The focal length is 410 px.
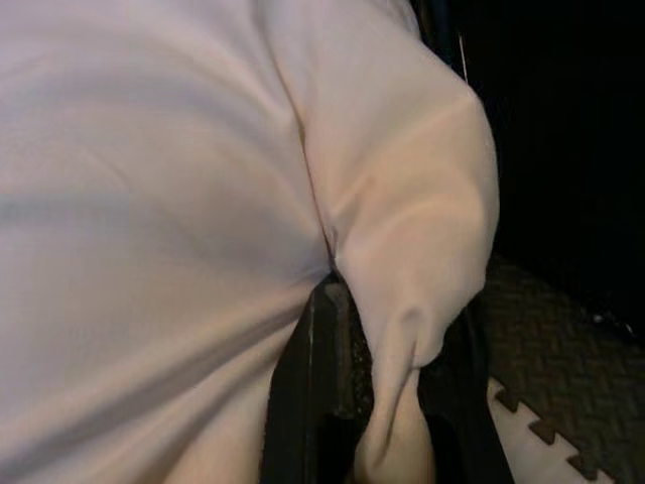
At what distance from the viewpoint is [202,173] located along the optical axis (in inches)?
3.79

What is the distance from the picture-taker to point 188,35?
113 mm

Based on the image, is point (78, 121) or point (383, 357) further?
point (78, 121)

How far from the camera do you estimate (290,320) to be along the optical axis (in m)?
0.090

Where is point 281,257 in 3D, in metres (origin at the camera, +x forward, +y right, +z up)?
(0.095, -0.010, -0.004)

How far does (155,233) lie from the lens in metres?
0.087

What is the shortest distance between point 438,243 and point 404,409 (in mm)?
31

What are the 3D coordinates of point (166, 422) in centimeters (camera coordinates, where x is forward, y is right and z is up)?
(7.4, -2.9, -3.3)

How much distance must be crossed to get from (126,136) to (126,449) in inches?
2.63

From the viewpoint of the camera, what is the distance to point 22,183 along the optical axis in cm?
8.2

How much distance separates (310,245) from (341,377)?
36 mm

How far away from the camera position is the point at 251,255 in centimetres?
9.4

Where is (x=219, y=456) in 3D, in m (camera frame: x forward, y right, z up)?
(0.076, -0.020, -0.041)

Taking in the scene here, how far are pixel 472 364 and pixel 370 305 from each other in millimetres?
20

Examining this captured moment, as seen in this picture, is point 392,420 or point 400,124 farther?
point 400,124

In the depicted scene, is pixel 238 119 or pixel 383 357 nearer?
pixel 383 357

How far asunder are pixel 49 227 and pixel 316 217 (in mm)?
56

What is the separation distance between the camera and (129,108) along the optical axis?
0.101 metres

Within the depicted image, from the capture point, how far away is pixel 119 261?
0.082 m

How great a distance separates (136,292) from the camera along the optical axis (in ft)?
0.264

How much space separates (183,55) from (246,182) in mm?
43
